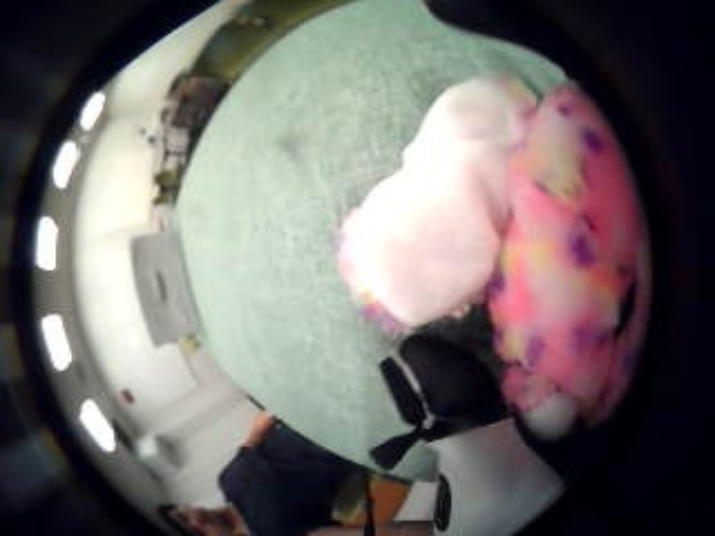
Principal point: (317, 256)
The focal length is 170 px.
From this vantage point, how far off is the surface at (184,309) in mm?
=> Roughly 420mm
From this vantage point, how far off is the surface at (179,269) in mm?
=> Roughly 433mm
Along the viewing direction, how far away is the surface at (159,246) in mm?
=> Roughly 392mm
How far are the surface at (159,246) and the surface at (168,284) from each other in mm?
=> Roughly 115mm
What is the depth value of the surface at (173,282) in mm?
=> Roughly 410mm
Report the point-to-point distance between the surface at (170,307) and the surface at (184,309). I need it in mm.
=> Roughly 41mm
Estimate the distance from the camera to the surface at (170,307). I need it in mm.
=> Roughly 393mm
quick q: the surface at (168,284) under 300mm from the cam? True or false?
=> False
